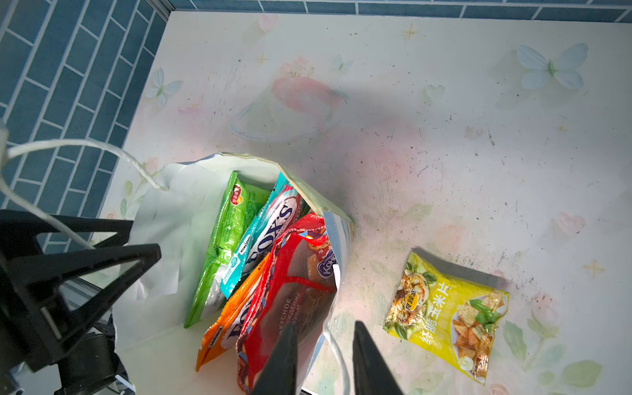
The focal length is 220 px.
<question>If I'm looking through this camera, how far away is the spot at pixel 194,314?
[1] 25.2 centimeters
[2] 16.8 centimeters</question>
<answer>1</answer>
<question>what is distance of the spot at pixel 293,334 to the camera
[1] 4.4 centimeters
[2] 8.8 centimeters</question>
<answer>2</answer>
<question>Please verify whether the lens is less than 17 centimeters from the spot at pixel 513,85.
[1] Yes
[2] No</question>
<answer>2</answer>
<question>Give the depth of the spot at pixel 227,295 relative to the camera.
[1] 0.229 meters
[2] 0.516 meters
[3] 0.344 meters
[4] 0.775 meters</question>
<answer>1</answer>
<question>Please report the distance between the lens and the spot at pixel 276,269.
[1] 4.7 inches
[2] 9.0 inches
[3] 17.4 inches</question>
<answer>2</answer>
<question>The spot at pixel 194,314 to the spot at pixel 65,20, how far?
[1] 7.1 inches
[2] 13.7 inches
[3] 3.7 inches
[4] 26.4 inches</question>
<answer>4</answer>
